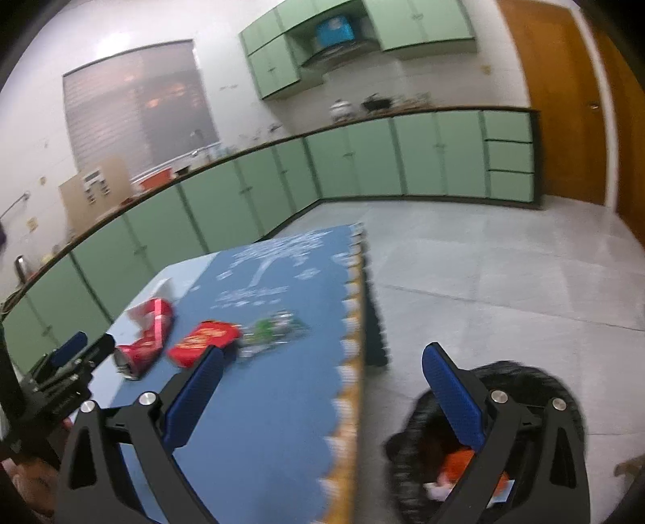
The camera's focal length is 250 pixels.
(1) Calculate the distance from the tiled floor located at (504, 262) to the can located at (145, 337). I need it in inches.
Solution: 54.8 in
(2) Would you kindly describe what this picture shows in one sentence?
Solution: It shows a kitchen with green cabinets, a table with a blue covering and a few packets on it, and a black-lined bin on the tiled floor, with black gripper jaws in the foreground.
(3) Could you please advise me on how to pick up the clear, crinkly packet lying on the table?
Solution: Pinch it gently by a raised fold and lift slowly so that it doesn't slip or tear.
(4) Determine the distance from the black-lined trash bin located at (419, 430) to the wrapper located at (274, 329). I need it in inches.
Solution: 10.8 in
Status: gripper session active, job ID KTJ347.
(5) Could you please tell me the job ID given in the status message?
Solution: The job ID is KTJ347.
(6) need distance point (248, 312) to point (446, 464)
I need it in inches.
Solution: 18.2 in
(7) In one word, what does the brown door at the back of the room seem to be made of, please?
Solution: Wood
